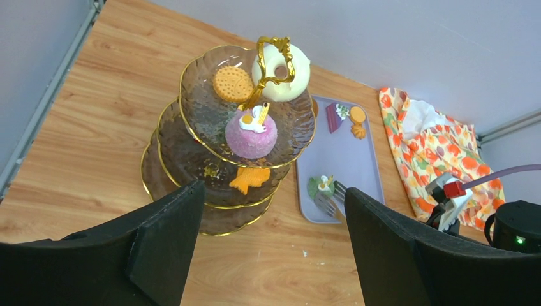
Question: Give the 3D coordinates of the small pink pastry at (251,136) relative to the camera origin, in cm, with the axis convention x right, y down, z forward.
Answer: (-2.5, -2.0, 28.2)

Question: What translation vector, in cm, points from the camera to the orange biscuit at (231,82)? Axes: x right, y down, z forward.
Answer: (-5.1, -8.5, 32.0)

